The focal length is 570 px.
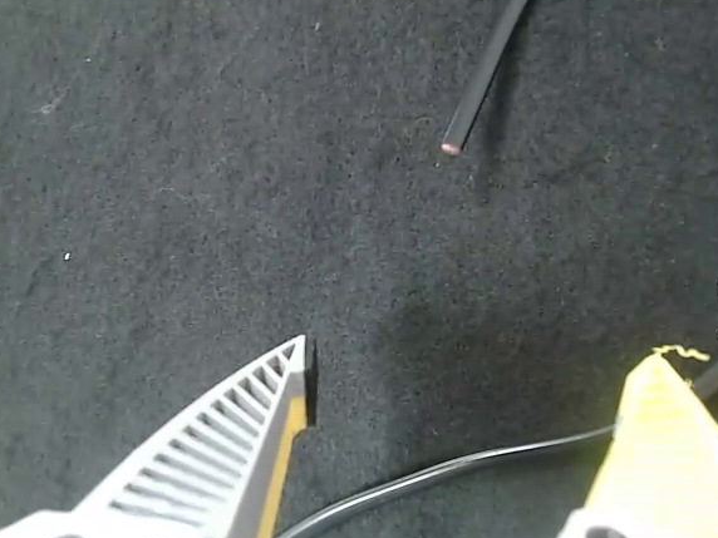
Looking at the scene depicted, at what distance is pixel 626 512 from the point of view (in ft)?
0.27

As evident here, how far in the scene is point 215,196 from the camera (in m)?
0.17

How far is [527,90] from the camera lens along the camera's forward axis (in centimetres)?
14.8

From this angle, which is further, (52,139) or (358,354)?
(52,139)

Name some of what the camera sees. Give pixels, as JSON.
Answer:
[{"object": "thin cord", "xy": [453, 469]}]

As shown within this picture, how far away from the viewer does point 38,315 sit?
17.8 cm

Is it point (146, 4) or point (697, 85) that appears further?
point (146, 4)

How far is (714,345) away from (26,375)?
19.0 centimetres

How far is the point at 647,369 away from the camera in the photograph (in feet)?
0.37

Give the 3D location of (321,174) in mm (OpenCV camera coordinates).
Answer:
(-10, -26, 159)

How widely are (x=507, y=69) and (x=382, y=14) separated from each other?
0.127ft

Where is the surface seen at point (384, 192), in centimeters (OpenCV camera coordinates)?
(0.7, -2.1, 15.4)

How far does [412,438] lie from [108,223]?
111 millimetres

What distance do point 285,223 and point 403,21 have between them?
0.07m

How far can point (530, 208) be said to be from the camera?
14.5 cm

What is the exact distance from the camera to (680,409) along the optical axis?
0.330ft

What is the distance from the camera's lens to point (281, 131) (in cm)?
16.3
